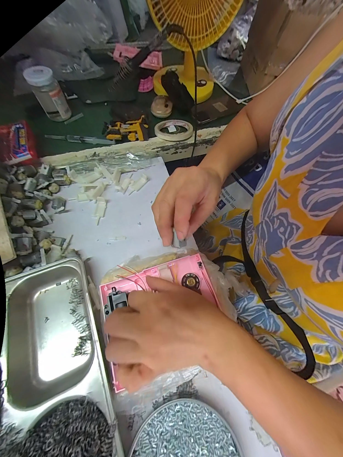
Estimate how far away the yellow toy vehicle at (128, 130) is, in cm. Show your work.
Endpoints: (104, 134), (148, 125)
True size ≈ 11.4 cm
Size in pixels = sqrt((148 - 104)^2 + (134 - 125)^2) = 45 px
Focal length ≈ 170 px
Distance from the camera = focal length * true size / size in pixels = 170 * 11.4 / 45 = 43.1 cm
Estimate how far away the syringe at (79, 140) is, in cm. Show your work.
Endpoints: (44, 136), (115, 143)
True size ≈ 17.8 cm
Size in pixels = sqrt((115 - 44)^2 + (143 - 136)^2) = 71 px
Distance from the camera = focal length * true size / size in pixels = 170 * 17.8 / 71 = 42.6 cm
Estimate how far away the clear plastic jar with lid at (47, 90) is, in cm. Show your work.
Endpoints: (33, 66), (64, 121)
True size ≈ 16.2 cm
Size in pixels = sqrt((64 - 33)^2 + (121 - 66)^2) = 63 px
Distance from the camera = focal length * true size / size in pixels = 170 * 16.2 / 63 = 43.7 cm
